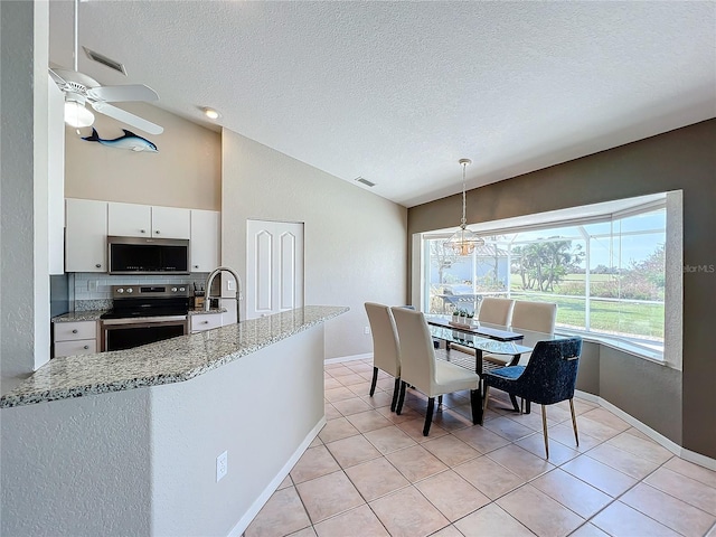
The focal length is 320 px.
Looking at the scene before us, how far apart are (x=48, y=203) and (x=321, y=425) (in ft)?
7.98

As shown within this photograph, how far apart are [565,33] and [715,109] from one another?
1325 mm

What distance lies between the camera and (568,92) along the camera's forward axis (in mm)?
2203

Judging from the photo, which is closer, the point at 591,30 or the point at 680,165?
the point at 591,30

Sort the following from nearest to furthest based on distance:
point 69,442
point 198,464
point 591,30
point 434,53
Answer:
point 69,442, point 198,464, point 591,30, point 434,53

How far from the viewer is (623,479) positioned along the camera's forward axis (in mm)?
2141

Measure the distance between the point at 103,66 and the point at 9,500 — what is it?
3979 mm

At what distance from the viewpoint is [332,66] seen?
2.41 metres

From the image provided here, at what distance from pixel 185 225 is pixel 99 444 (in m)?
3.47

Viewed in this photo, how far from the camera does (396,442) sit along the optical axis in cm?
260

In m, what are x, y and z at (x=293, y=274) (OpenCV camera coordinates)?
(-0.91, 0.09, 4.61)

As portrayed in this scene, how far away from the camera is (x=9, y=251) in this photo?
38.4 inches

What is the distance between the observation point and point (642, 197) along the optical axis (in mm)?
2725

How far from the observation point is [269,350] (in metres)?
1.94

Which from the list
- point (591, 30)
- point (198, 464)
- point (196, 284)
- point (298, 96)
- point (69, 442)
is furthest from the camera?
point (196, 284)

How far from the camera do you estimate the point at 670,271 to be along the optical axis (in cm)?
249

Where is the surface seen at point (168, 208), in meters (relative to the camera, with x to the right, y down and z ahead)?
(-2.32, -0.73, 3.97)

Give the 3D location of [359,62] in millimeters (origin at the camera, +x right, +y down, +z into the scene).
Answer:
(12, -1460, 2295)

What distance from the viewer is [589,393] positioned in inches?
136

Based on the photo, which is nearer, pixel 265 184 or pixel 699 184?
pixel 699 184

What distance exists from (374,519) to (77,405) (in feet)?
5.12

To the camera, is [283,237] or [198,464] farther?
[283,237]

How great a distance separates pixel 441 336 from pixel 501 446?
111 centimetres
